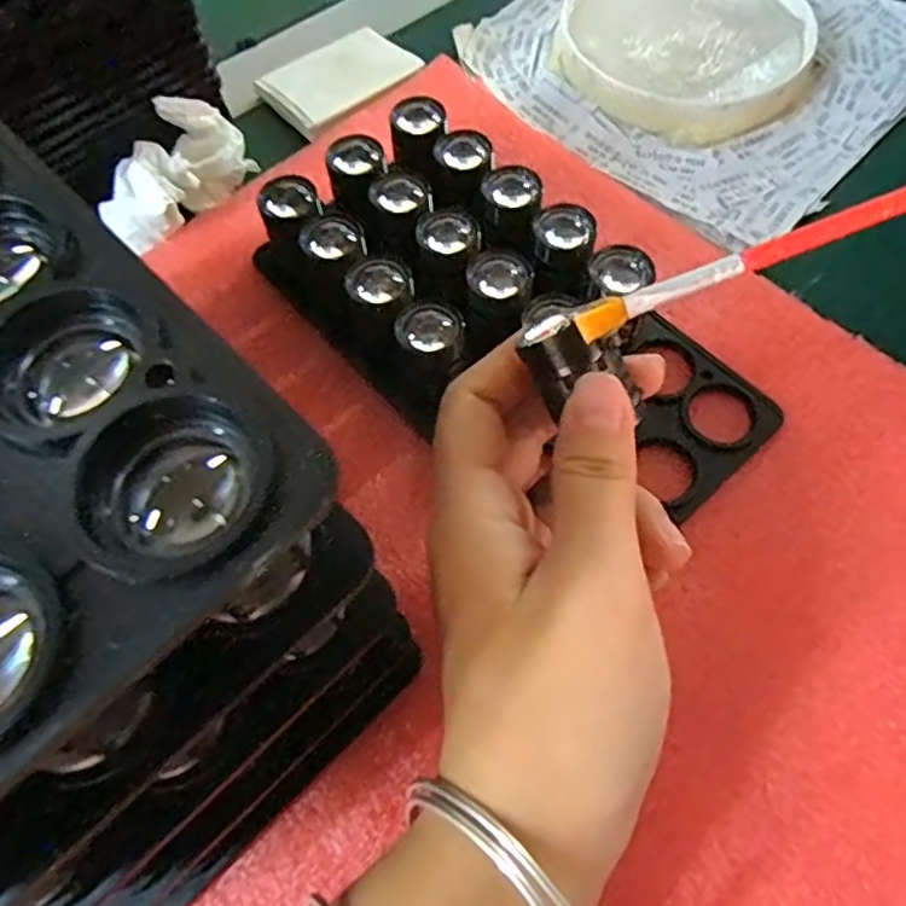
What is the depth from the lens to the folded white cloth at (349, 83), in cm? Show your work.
Edge pixels: (255, 89), (424, 63)
True size parallel to the image plane ≈ 8.5 cm
Size in pixels = sqrt((424 - 255)^2 + (89 - 63)^2) = 171 px
Focal length ≈ 700 px
Depth = focal length * true size / size in pixels = 700 * 8.5 / 171 = 34.8 cm
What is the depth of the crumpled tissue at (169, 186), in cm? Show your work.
Edge pixels: (103, 222), (227, 120)
True size parallel to the image plane ≈ 6.9 cm
Size in pixels = sqrt((227 - 103)^2 + (222 - 120)^2) = 161 px
Depth = focal length * true size / size in pixels = 700 * 6.9 / 161 = 30.0 cm
